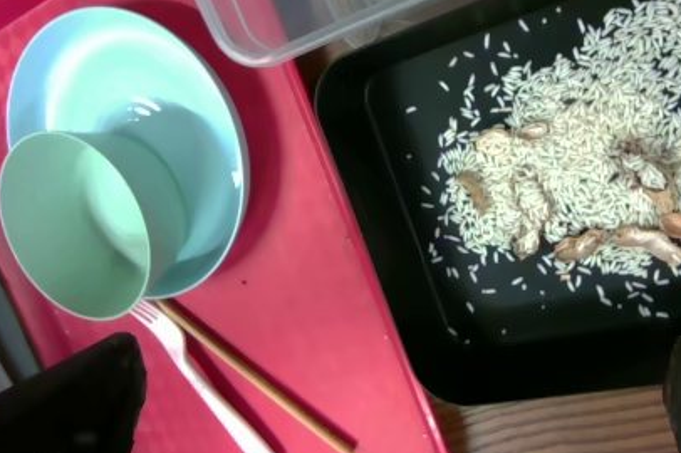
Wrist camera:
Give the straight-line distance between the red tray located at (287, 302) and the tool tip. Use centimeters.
26

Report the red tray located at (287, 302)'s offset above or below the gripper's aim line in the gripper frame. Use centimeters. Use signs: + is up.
-15

